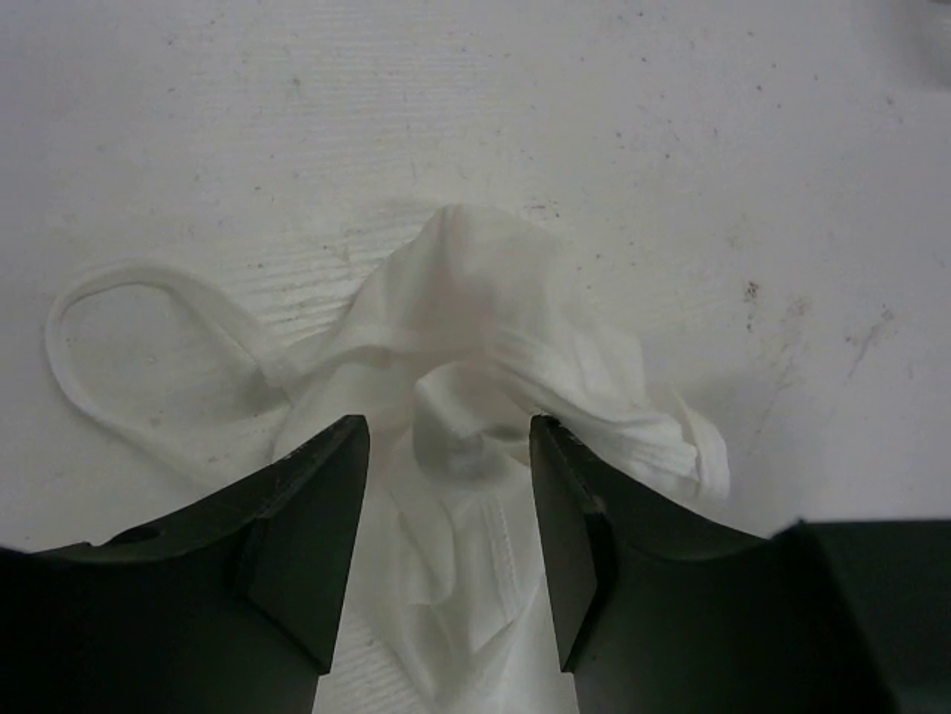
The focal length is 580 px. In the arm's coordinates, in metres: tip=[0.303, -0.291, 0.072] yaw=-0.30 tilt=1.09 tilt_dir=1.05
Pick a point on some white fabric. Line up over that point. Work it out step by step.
White fabric: pixel (470, 335)
Where the gripper would land: (442, 430)
Gap right in the image: about 0.014 m
Gap up in the image: about 0.029 m
Image right, in the arm's axes = (cos(yaw), sin(yaw)) = (cos(-0.30), sin(-0.30)) = (0.955, -0.296)
Image up, in the arm's axes = (-sin(yaw), cos(yaw)) = (0.296, 0.955)
Move = gap right * image right + gap up * image up = 0.014 * (0.955, -0.296) + 0.029 * (0.296, 0.955) = (0.022, 0.024) m
New position = tip + move = (0.303, -0.291) + (0.022, 0.024) = (0.325, -0.267) m
Length of the move = sqrt(0.022^2 + 0.024^2) = 0.033 m
Lined up to begin with (within 0.02 m)? 0.033 >= 0.02, so no
